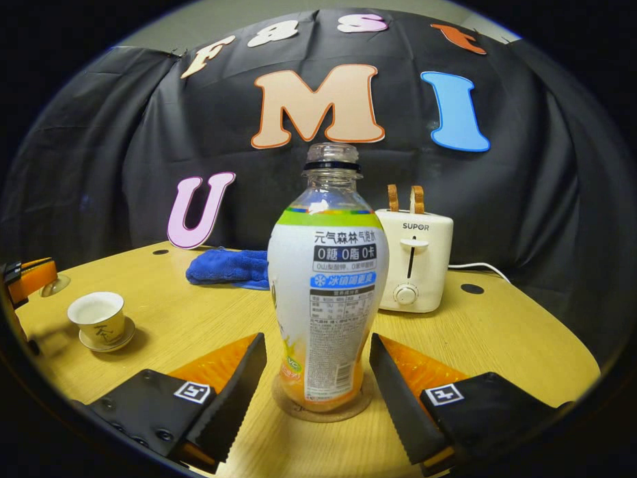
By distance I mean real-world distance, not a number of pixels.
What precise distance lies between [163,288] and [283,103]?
52.4 centimetres

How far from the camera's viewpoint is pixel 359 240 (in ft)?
0.267

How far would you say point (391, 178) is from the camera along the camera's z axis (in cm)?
41.4

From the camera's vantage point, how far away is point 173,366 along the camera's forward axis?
12.7 cm

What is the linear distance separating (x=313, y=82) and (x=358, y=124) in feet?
0.626

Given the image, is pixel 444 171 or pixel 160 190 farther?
pixel 160 190

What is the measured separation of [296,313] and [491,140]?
0.513 metres

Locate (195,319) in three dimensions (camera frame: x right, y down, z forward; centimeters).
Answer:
(-14.4, 10.4, 21.1)

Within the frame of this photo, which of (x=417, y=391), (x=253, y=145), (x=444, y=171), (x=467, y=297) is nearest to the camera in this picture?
(x=417, y=391)

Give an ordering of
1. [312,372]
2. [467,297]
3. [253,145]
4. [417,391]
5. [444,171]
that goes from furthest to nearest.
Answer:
1. [253,145]
2. [444,171]
3. [467,297]
4. [312,372]
5. [417,391]

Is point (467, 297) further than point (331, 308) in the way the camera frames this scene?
Yes

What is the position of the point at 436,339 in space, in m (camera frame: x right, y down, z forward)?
(0.120, 0.116, 0.180)

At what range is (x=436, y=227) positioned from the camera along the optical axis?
21.3 cm

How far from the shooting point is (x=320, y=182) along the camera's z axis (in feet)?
0.309

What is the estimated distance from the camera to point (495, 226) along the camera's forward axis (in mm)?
344

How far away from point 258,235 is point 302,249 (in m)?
0.497

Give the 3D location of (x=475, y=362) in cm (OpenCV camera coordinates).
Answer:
(14.2, 12.6, 13.0)

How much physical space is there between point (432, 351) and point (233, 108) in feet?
2.458

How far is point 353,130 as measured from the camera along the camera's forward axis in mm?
412

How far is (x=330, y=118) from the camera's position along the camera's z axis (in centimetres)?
42.1

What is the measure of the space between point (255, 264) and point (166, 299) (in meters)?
0.151

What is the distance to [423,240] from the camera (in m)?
0.221

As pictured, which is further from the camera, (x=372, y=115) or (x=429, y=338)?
(x=372, y=115)
